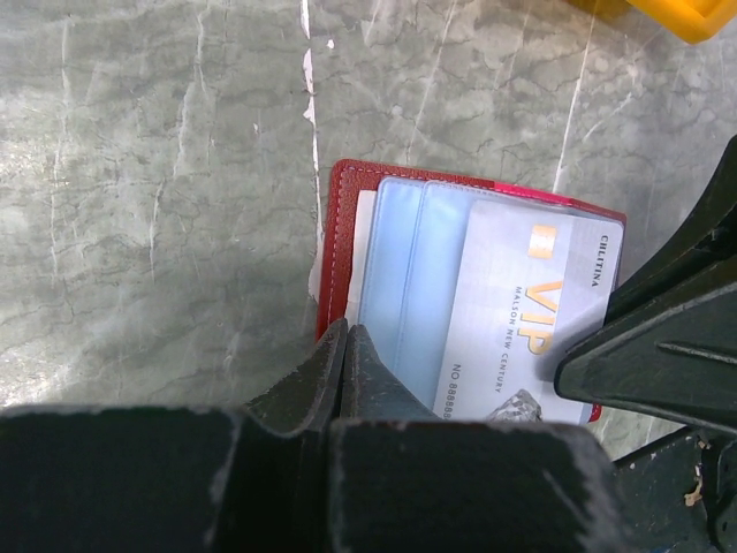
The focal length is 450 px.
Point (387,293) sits 15.3cm from the camera.
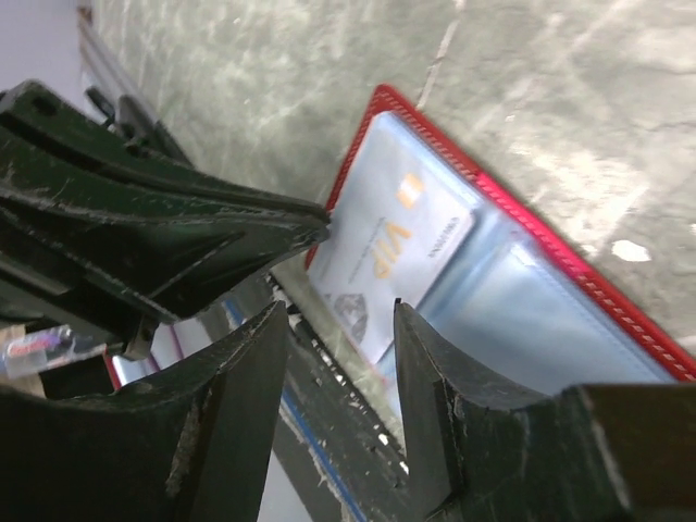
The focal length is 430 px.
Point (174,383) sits 7.8cm from the camera.
